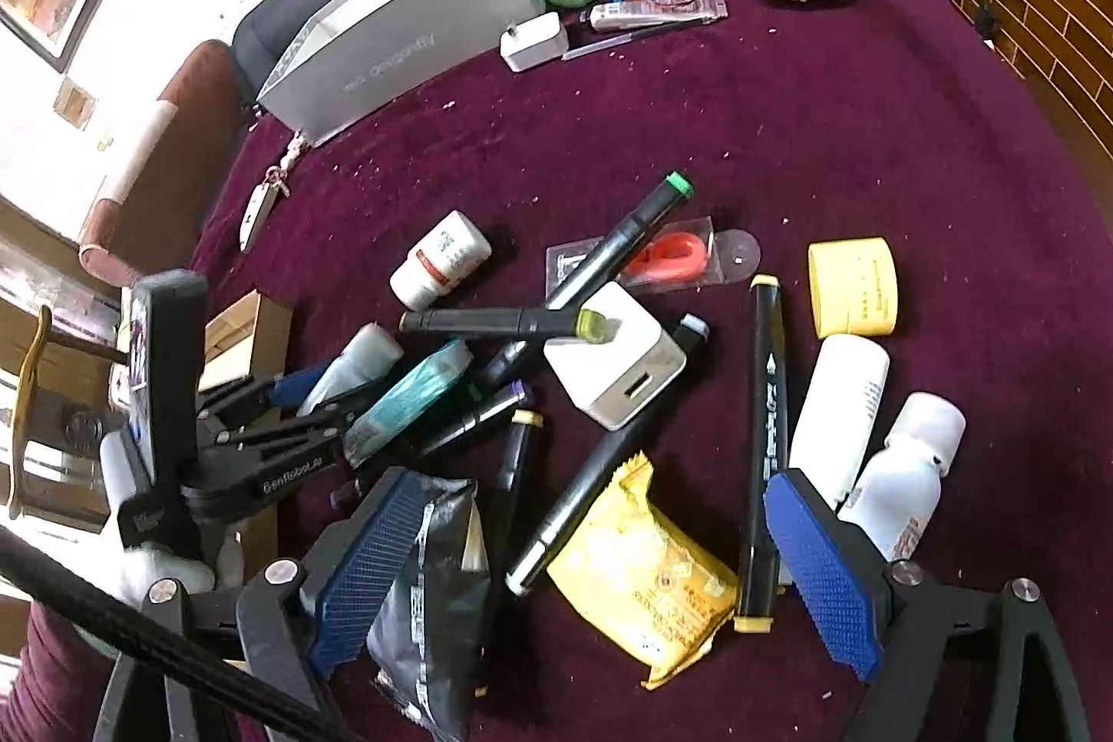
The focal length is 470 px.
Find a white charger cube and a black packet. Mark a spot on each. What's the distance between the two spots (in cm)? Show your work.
White charger cube: pixel (615, 355), depth ≈ 18.3 cm
Black packet: pixel (434, 604), depth ≈ 16.5 cm
Offset in the image plane ≈ 12.5 cm
Depth offset = 18.3 - 16.5 = 1.8 cm
Total distance = sqrt(offset in the image plane^2 + depth offset^2) = sqrt(12.5^2 + 1.8^2) = 12.6 cm
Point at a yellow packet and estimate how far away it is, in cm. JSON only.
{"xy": [645, 581], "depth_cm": 15.9}
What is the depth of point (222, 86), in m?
1.121
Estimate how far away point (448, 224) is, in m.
0.248
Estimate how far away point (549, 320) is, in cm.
19.5
